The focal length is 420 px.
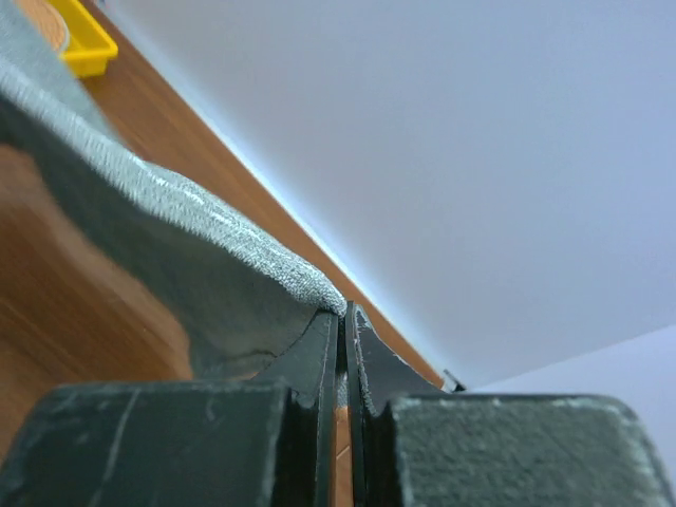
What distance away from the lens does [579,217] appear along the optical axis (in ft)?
1.99

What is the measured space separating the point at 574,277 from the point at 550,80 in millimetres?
302

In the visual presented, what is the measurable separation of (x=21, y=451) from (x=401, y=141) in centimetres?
69.4

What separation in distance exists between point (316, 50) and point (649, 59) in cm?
46.2

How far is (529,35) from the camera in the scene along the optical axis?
0.53m

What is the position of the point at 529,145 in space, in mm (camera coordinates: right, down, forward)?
(262, -164, 591)

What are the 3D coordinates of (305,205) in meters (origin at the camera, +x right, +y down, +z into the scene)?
(-0.084, -0.113, 0.860)

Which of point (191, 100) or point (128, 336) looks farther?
point (191, 100)

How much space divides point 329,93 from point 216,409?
734mm

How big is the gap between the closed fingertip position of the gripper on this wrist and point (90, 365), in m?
0.53

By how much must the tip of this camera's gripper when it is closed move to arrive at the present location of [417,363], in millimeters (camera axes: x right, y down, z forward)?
(150, 198, 716)

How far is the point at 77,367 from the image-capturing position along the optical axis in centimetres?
52.8

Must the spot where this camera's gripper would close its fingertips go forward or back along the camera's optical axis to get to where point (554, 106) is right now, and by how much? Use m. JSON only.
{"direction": "forward", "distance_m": 0.403}

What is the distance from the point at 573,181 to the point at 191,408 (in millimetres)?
659

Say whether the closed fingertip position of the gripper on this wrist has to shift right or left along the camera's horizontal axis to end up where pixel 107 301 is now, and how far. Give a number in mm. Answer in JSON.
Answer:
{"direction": "left", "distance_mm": 337}

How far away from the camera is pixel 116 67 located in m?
0.78

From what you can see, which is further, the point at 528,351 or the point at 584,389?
the point at 528,351

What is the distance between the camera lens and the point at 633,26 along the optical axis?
1.569 ft

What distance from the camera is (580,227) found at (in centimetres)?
61.3

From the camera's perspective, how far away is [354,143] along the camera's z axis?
2.392 feet

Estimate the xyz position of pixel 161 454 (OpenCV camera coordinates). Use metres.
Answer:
(-0.014, 0.014, 0.031)

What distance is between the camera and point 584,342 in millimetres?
706

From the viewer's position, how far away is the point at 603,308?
65.8 centimetres

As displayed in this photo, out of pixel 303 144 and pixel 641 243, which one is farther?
pixel 303 144

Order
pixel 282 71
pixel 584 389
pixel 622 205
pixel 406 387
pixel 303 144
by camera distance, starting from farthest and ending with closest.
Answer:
pixel 303 144 → pixel 282 71 → pixel 584 389 → pixel 622 205 → pixel 406 387

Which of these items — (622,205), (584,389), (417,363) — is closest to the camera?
(622,205)

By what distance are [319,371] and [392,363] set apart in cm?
1.6
